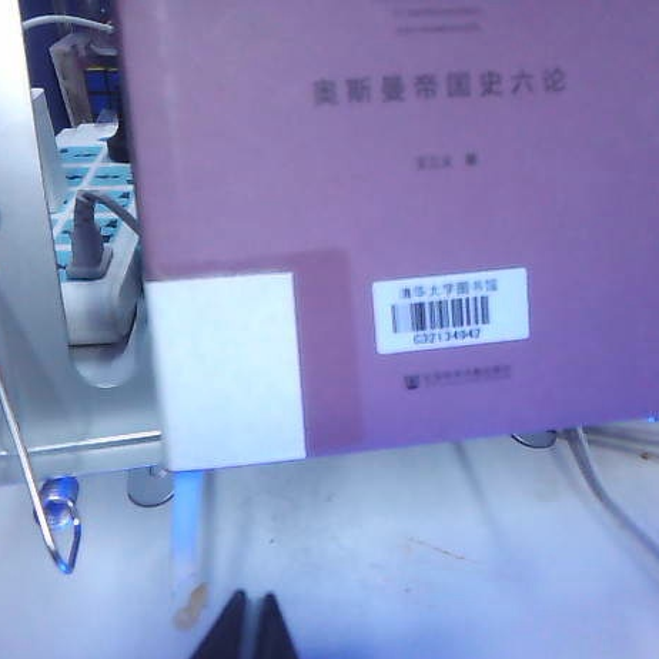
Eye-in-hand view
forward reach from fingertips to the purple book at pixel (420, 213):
0.09 meters
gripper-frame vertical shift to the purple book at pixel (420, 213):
up 0.03 meters
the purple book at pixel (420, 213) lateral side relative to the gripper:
right
